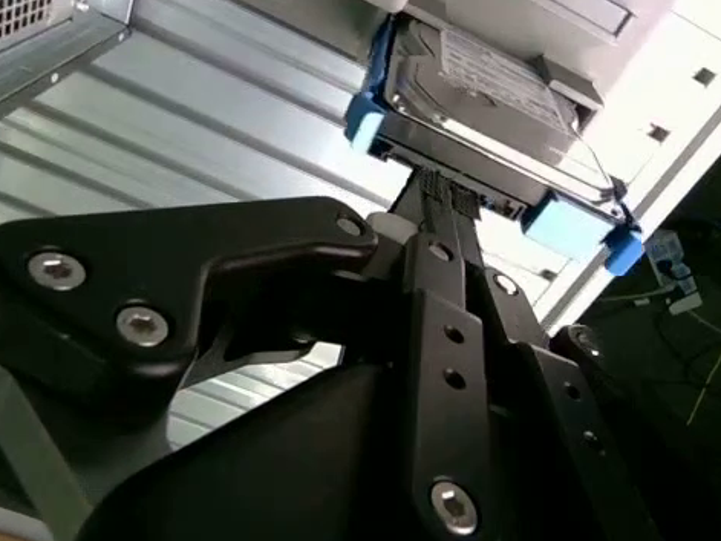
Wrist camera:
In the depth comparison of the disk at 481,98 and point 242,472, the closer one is point 242,472.
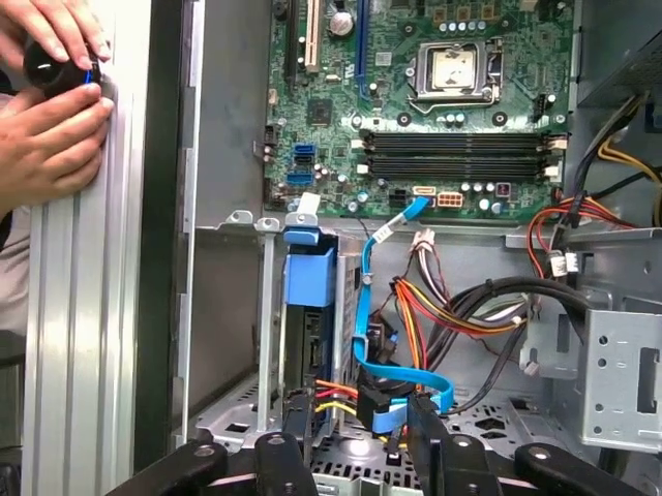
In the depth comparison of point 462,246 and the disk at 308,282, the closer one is the disk at 308,282.
